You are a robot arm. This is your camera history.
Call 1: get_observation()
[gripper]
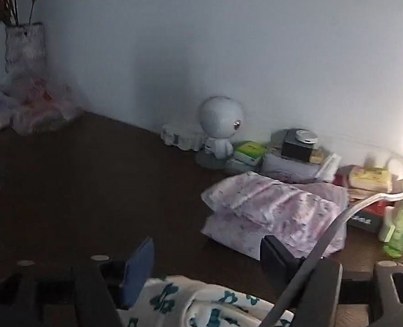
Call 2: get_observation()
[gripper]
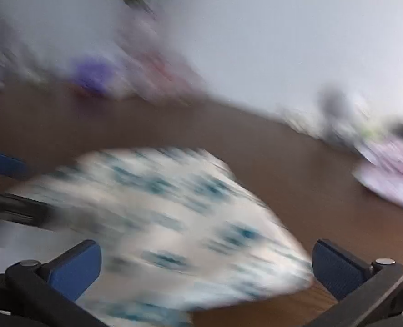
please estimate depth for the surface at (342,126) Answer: Approximately 0.704 m.
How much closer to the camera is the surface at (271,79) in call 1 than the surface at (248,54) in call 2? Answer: 0.274 m.
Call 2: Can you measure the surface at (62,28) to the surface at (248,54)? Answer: Approximately 1.111 m.
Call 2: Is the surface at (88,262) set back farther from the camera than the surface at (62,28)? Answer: No.
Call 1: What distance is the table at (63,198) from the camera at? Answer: Approximately 0.537 m.
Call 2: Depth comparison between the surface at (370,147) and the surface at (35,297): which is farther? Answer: The surface at (370,147).
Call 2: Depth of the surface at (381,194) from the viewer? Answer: Approximately 0.473 m.
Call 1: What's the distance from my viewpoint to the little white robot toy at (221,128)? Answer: Approximately 0.623 m.
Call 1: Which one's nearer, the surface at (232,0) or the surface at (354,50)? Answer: The surface at (354,50).
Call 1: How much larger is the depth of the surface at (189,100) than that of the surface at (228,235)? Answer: Approximately 0.267 m.
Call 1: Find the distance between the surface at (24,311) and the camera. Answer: Approximately 0.062 m.
